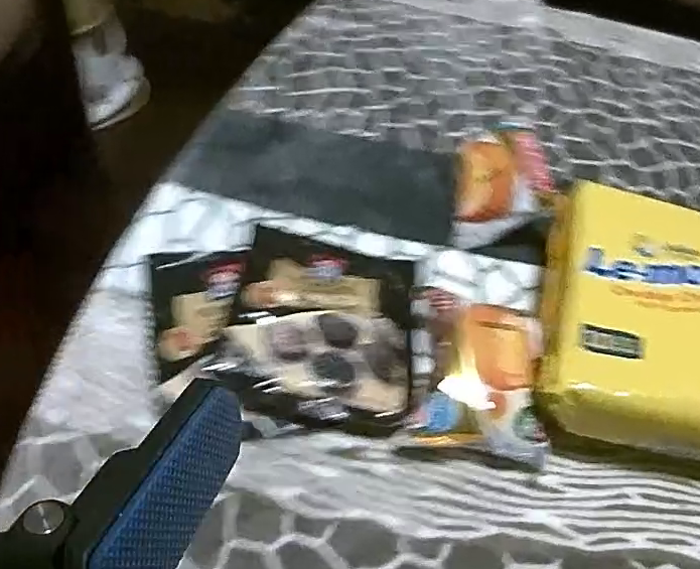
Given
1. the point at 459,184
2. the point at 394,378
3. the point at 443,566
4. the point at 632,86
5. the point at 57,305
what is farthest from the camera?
the point at 57,305

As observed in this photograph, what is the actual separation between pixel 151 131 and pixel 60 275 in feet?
1.198

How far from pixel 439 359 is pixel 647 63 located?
415mm

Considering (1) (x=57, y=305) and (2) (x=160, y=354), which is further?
(1) (x=57, y=305)

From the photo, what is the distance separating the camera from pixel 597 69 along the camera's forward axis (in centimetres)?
51.1

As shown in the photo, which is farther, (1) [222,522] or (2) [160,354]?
(2) [160,354]

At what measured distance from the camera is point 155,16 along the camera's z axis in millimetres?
1401

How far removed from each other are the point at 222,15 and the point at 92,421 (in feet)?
4.211

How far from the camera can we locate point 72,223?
932 millimetres

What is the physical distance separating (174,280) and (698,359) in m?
0.265

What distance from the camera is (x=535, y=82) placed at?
0.491 m

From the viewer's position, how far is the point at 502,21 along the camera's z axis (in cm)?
56.5

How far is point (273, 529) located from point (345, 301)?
117 millimetres

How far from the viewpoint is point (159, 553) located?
0.278 feet

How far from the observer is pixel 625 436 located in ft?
0.849

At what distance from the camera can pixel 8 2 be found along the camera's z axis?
0.690m

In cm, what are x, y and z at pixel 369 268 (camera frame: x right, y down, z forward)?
(1.0, -0.9, 33.7)

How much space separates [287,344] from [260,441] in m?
0.046

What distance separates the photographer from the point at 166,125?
111.7 centimetres

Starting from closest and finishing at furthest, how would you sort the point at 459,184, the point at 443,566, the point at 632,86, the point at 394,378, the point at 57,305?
the point at 443,566, the point at 394,378, the point at 459,184, the point at 632,86, the point at 57,305

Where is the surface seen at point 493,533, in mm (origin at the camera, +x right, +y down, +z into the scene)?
(56, 108, 249)

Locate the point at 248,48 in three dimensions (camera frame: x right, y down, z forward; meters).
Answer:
(-0.241, -0.504, 1.295)

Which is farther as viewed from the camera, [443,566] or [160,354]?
[160,354]
